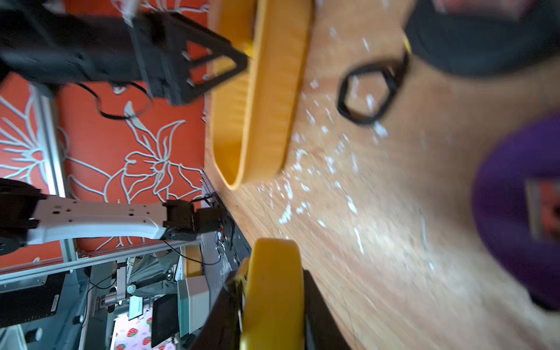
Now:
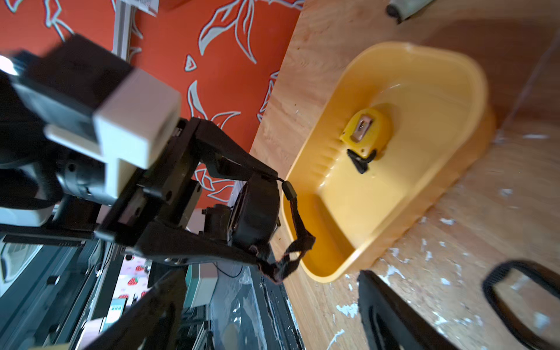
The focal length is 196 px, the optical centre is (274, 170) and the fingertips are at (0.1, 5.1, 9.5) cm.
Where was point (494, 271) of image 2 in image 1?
[341, 89]
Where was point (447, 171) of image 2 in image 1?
[279, 31]
